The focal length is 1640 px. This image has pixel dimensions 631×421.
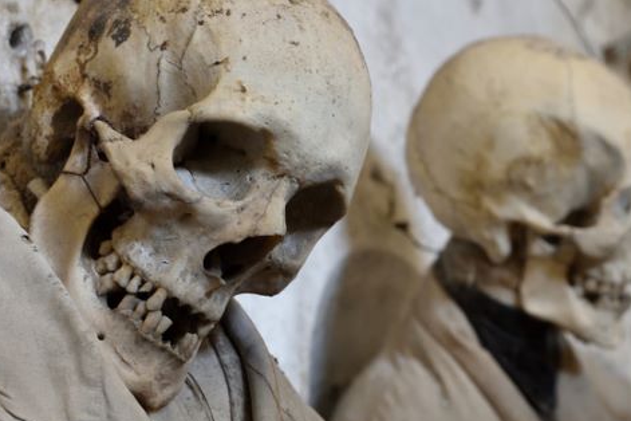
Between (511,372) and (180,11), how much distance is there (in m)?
0.81

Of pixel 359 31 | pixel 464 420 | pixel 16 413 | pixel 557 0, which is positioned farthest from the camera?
pixel 557 0

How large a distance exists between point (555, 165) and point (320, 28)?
67 cm

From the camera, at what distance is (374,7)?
2.34 m

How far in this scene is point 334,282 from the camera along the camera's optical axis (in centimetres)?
213

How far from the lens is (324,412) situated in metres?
2.04

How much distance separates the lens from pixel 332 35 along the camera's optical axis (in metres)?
1.34

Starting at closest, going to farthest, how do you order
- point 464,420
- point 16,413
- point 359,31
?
point 16,413, point 464,420, point 359,31

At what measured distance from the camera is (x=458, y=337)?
194 centimetres

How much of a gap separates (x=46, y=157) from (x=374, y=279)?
35.2 inches

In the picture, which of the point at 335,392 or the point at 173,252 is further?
the point at 335,392

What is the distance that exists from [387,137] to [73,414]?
1.17 meters

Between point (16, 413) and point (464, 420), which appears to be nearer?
point (16, 413)

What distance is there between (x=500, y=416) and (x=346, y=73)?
0.70m

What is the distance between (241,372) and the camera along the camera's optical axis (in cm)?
145

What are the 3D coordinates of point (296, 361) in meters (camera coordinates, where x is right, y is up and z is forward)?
(-0.02, -0.18, 2.01)

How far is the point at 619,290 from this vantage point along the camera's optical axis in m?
1.98

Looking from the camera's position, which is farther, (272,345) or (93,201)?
(272,345)

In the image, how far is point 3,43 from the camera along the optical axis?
1.64 meters

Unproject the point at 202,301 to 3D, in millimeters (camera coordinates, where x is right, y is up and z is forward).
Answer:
(-88, -71, 1295)

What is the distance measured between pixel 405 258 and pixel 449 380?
38 centimetres

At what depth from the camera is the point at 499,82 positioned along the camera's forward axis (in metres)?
1.97

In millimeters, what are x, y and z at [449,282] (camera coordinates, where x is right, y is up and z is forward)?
(164, -88, 2003)
